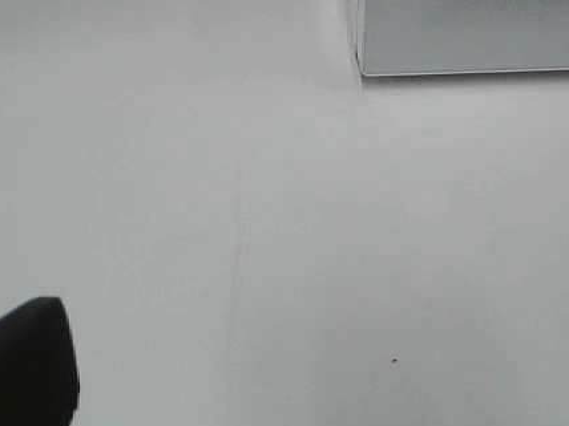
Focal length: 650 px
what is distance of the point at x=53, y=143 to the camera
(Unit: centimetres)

Somewhere near 51.2 cm.

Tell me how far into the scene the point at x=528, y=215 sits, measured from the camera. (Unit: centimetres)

That's 44.4 cm.

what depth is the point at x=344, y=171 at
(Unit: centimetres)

That's 47.8 cm.

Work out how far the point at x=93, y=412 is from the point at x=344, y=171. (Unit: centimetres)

About 22.6 cm apart.

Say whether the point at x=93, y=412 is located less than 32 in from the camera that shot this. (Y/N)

Y

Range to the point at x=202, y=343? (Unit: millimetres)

Roughly 401 mm from the viewpoint.

